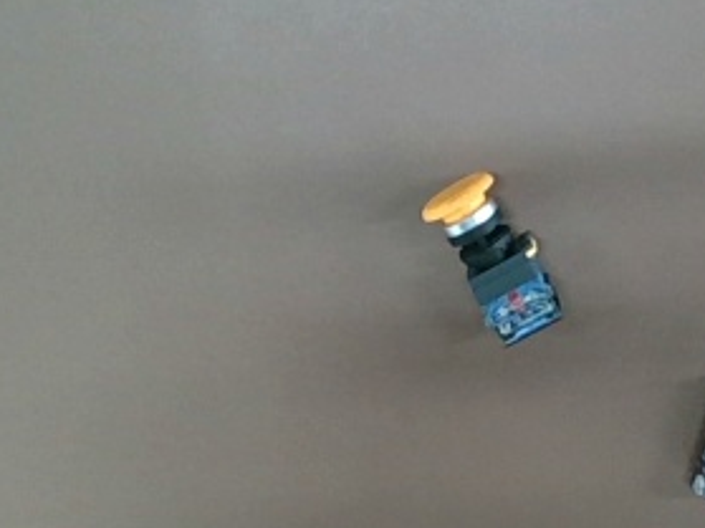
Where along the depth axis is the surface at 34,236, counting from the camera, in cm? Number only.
52.5

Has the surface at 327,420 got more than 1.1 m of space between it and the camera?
no

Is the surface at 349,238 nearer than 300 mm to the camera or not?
no

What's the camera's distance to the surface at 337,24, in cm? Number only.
47.5

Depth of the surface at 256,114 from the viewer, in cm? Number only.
49.2

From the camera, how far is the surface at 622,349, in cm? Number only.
49.6

